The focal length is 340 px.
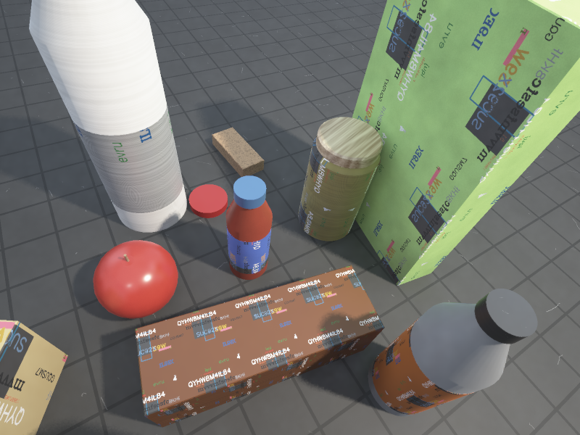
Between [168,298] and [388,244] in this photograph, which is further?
[388,244]

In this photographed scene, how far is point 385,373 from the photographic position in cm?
30.7

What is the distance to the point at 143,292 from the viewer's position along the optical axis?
0.320 meters

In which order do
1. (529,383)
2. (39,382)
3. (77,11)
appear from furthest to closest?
(529,383), (39,382), (77,11)

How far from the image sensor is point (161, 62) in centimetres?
67.0

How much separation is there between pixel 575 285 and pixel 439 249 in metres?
0.236

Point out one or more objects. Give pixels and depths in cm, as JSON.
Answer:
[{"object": "bottle", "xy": [249, 228], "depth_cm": 32.6}, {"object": "jar", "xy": [338, 177], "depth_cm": 35.2}, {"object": "box", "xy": [251, 344], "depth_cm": 29.0}]

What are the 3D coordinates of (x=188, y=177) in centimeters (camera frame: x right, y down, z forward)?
(-14.8, -5.9, 49.5)

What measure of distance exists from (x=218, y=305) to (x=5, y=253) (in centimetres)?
28.2

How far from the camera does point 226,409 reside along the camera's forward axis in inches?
12.64

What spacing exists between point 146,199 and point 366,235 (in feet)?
0.923

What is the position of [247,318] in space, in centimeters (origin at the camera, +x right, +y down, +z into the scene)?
(-3.8, 9.1, 30.3)

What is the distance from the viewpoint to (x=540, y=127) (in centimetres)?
24.0

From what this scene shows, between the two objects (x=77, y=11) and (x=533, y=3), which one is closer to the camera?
(x=533, y=3)

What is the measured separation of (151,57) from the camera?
0.950 ft

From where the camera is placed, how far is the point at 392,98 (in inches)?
13.57

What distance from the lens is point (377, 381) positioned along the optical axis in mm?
326

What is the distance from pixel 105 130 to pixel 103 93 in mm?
39
